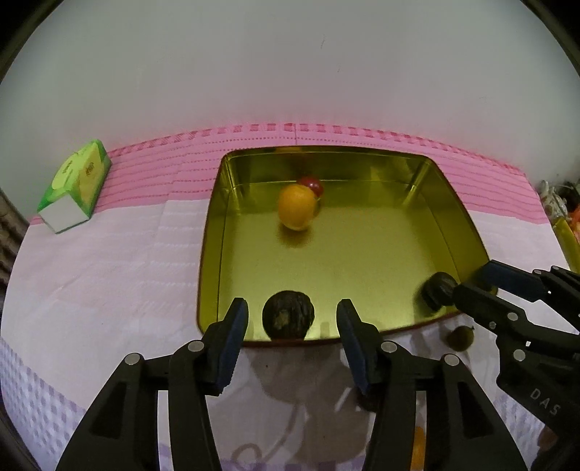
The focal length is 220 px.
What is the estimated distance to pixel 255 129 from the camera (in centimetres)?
30.1

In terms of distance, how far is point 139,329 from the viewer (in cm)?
15.3

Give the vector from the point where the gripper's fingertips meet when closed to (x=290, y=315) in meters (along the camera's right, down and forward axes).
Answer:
(-0.001, 0.010, 0.008)

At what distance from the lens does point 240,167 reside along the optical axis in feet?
0.705

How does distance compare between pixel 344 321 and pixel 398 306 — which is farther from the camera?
pixel 398 306

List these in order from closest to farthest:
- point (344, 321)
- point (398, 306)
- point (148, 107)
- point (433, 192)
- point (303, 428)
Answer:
1. point (344, 321)
2. point (303, 428)
3. point (398, 306)
4. point (433, 192)
5. point (148, 107)

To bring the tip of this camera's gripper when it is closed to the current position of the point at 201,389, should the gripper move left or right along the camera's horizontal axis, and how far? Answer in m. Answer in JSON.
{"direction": "left", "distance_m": 0.030}

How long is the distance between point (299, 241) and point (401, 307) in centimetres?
11.1

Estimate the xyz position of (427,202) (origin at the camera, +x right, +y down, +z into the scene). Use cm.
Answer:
(16.6, -5.2, 23.3)

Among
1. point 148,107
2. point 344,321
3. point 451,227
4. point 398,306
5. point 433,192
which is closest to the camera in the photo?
point 344,321

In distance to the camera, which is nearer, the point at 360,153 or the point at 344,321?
the point at 344,321

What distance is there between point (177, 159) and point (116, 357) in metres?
0.260

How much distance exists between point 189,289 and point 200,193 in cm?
11.5

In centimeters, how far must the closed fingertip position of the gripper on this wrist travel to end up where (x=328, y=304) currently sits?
5.6

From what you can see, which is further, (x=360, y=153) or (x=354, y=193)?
(x=354, y=193)

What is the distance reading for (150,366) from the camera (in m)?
0.063

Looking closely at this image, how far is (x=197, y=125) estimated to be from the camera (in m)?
0.301

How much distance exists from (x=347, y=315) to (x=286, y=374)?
0.081m

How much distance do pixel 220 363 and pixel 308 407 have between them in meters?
0.104

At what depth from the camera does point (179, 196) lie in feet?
0.769

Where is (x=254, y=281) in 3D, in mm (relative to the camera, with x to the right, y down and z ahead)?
(-31, 31, 184)

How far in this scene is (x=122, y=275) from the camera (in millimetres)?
179

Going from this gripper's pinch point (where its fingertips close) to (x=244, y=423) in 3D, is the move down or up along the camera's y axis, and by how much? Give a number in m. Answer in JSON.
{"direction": "down", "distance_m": 0.095}

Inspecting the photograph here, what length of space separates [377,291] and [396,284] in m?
0.021

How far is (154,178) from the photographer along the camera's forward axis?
0.253 metres

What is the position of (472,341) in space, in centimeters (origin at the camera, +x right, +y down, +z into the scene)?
(15.9, 8.5, 13.5)

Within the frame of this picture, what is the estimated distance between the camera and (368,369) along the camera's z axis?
69mm
